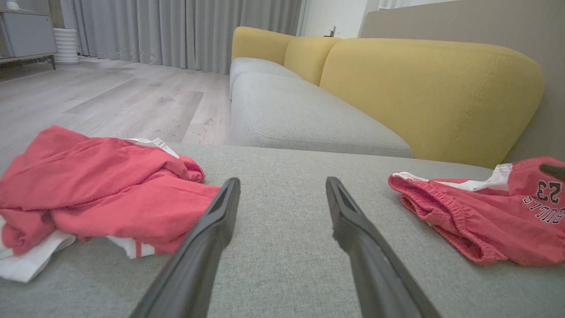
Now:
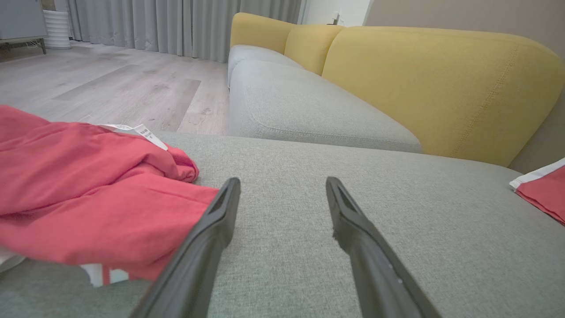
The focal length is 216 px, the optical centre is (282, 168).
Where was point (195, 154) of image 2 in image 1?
[201, 161]
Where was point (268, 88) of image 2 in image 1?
[267, 100]
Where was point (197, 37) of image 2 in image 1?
[199, 50]
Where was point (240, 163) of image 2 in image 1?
[239, 168]
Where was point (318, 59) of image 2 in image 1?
[315, 70]
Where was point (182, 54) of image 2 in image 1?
[185, 67]
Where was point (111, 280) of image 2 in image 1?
[142, 253]
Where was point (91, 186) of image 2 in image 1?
[125, 185]
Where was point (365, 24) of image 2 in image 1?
[360, 35]
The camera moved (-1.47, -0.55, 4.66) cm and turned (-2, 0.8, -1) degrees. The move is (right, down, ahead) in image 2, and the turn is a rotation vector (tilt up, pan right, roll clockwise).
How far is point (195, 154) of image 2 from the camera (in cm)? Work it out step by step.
Same point in image 1: (201, 161)
Lens distortion: small
Corrected for the turn = (201, 161) rotated by (2, -0.8, 1) degrees = (198, 152)
Shift in x = 198 - 195 = 3 px, too small to triangulate
Depth by eye ≈ 27.0 cm
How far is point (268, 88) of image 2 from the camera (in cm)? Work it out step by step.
Same point in image 1: (267, 100)
Lens distortion: small
Corrected for the turn = (267, 100) rotated by (2, -0.8, 1) degrees = (265, 91)
Shift in x = 265 - 268 = -3 px, too small to triangulate
Depth by eye ≈ 74.4 cm
